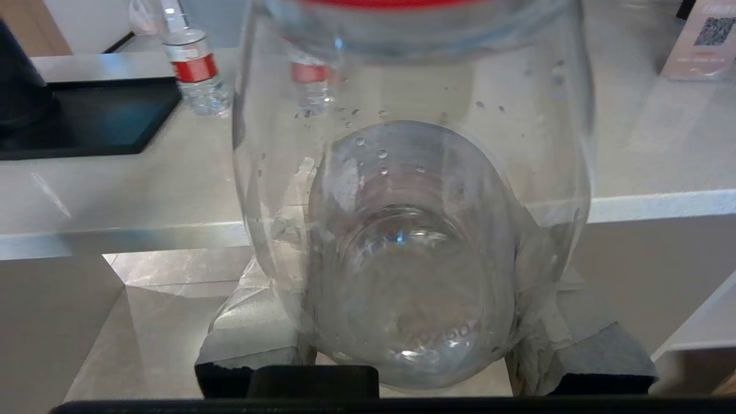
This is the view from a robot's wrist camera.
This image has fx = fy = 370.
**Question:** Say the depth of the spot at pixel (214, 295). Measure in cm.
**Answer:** about 135 cm

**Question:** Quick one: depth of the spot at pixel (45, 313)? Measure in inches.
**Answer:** about 41 in

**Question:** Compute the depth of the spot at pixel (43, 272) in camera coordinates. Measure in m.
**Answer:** about 1.06 m

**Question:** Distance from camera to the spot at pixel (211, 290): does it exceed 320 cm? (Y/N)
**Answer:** N

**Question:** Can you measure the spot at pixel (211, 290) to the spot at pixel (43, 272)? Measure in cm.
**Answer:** about 48 cm

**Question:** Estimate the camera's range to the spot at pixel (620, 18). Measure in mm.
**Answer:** about 904 mm

